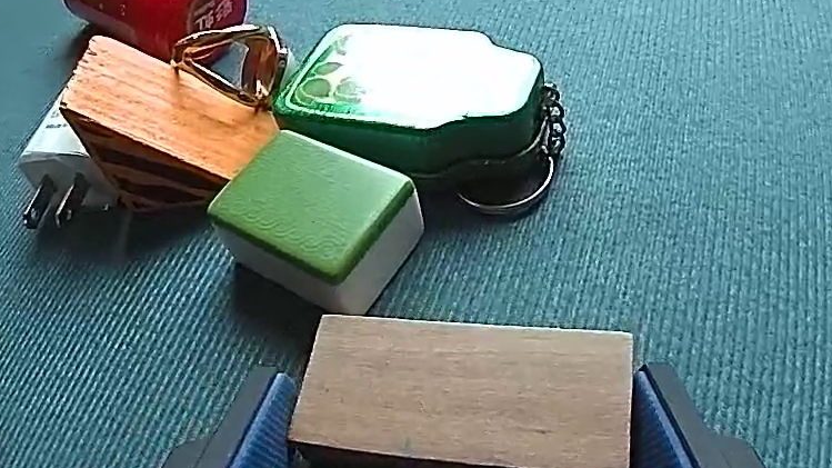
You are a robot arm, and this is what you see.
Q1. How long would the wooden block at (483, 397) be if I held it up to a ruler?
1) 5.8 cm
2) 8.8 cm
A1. 1

